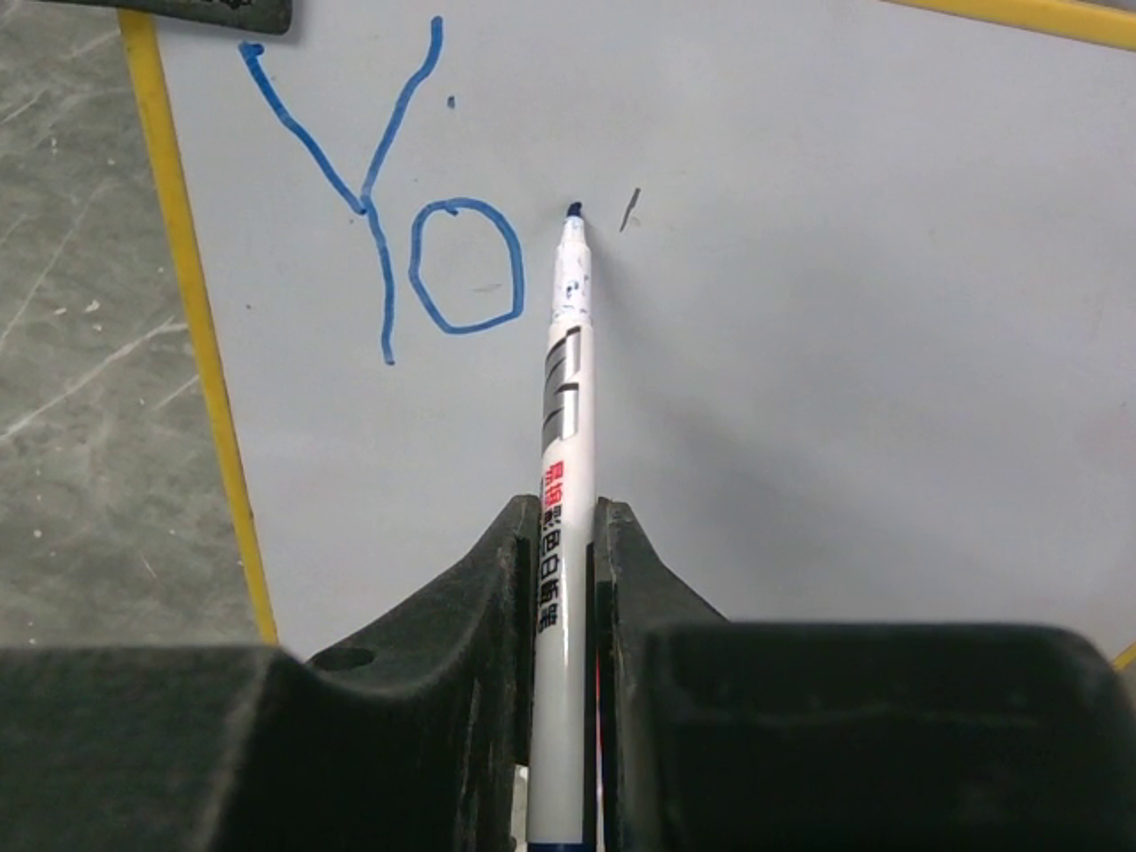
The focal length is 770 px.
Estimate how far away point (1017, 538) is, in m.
0.263
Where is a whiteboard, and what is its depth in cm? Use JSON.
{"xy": [968, 293], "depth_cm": 19.4}
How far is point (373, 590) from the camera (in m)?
0.277
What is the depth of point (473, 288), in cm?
19.1
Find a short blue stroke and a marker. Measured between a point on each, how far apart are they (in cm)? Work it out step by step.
Short blue stroke: at (361, 203), depth ≈ 17.4 cm
Marker: at (560, 780), depth ≈ 10.6 cm
Gap across the image ≈ 11.1 cm
Depth gap = 17.4 - 10.6 = 6.8 cm
Distance = √(gap across the image² + depth gap²) = √(11.1² + 6.8²) = 13.0 cm
